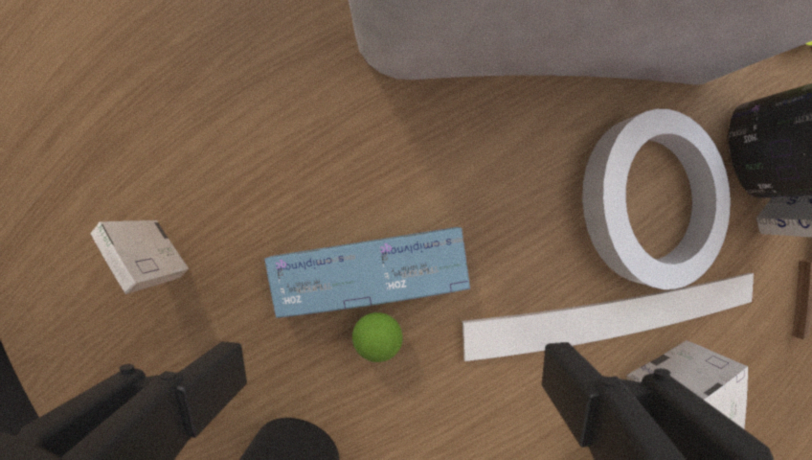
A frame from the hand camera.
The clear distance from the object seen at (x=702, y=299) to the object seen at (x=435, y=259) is 2.0 cm.
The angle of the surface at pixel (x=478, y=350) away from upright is 90 degrees.
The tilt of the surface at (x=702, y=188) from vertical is 0 degrees.
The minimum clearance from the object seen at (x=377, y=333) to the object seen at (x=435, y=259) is 0.5 cm.
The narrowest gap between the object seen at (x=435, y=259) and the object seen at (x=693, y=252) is 7.6 cm.
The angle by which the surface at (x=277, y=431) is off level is 88 degrees.
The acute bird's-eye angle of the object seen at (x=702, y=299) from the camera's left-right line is 4 degrees.
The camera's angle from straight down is 3 degrees.
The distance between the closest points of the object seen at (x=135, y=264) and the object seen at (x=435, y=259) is 5.4 cm.
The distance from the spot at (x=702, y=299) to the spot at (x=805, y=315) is 15.5 cm.
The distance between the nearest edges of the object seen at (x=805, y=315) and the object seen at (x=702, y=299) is 8.6 cm.
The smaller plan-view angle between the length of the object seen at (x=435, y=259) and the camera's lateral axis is 9 degrees.
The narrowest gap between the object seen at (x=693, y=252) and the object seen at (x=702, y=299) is 0.7 cm.
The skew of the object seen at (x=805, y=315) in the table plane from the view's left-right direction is 86 degrees.
